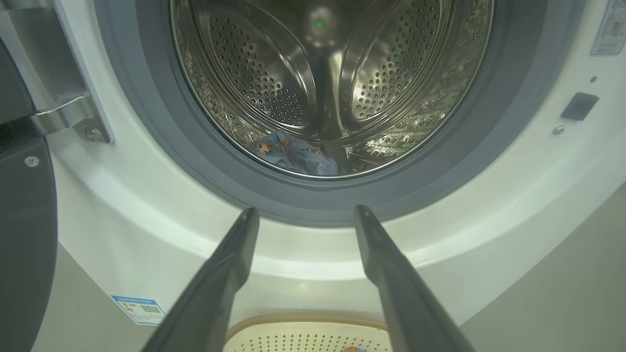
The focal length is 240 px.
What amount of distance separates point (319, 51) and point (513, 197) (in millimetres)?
368

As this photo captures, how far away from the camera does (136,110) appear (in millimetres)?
176

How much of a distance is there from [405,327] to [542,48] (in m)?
0.201

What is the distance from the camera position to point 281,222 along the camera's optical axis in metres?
0.260

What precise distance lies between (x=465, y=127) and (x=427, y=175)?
55 millimetres

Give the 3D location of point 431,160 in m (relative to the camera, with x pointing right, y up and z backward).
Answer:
(0.119, 0.010, -0.241)

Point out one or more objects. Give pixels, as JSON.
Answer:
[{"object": "drum", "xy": [273, 73]}, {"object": "washing machine door", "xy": [22, 244]}]

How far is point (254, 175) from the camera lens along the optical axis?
0.845 feet

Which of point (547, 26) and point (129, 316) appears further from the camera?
point (129, 316)

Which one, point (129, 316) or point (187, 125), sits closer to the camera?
point (187, 125)

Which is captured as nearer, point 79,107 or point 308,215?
point 79,107

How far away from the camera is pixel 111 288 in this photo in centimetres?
31.4

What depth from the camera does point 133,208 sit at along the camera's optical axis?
227mm

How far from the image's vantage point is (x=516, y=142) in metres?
0.204

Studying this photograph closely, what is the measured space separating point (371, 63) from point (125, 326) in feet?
2.127

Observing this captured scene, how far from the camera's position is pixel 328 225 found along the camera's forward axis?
26.4 centimetres

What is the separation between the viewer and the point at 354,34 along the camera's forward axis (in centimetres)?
41.9

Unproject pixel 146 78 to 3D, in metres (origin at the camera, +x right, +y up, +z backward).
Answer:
(-0.113, 0.062, -0.162)
